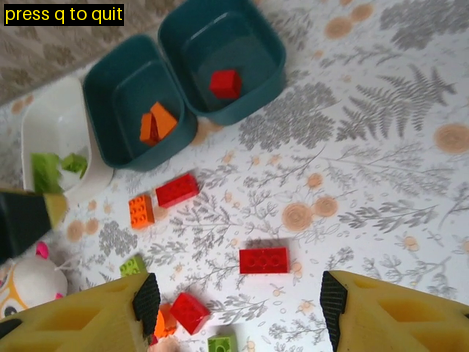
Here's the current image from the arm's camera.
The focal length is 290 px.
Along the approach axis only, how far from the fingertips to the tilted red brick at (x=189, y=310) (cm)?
20.3
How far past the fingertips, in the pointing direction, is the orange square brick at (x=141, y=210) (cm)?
32.3
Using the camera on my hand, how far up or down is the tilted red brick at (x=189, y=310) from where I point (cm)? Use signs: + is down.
25.6
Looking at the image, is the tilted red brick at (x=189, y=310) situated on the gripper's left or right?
left
